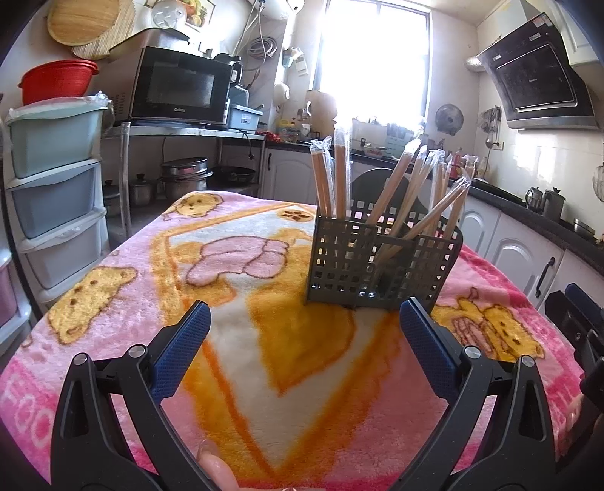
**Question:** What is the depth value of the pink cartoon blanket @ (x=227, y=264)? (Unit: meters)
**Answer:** 0.315

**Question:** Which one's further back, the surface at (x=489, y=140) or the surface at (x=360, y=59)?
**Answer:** surface at (x=360, y=59)

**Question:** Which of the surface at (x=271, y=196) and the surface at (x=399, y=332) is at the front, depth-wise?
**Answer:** surface at (x=399, y=332)

